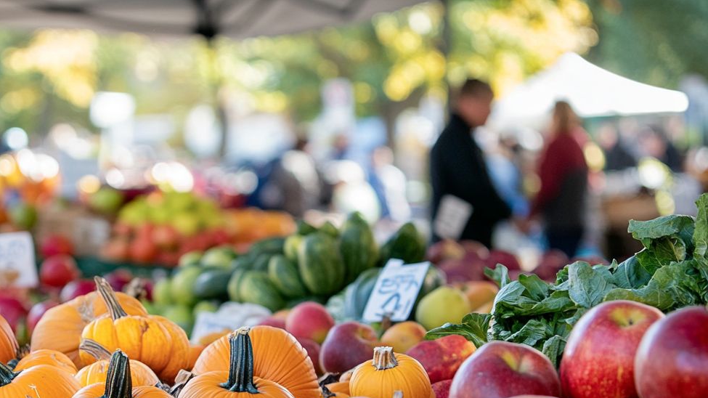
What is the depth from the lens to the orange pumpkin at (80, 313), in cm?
270.1
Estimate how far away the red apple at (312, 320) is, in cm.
291.0
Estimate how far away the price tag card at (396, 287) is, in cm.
306.8
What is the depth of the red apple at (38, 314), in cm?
322.9
